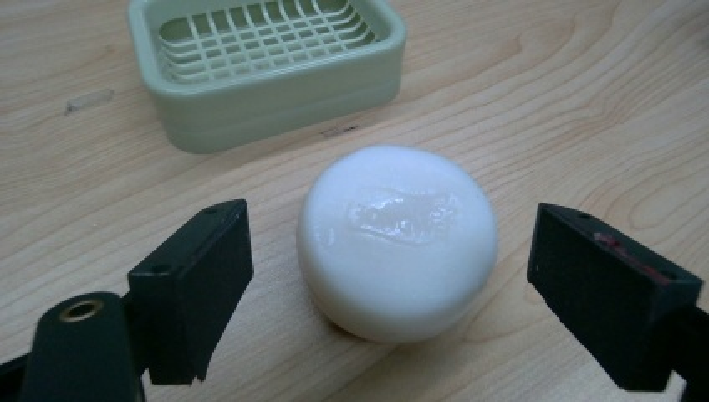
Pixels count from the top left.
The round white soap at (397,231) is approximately 6.1 centimeters in width.
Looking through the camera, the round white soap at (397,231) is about 10.9 centimeters away.
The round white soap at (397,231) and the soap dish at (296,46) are 12.9 centimeters apart.
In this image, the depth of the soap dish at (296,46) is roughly 19.0 centimeters.
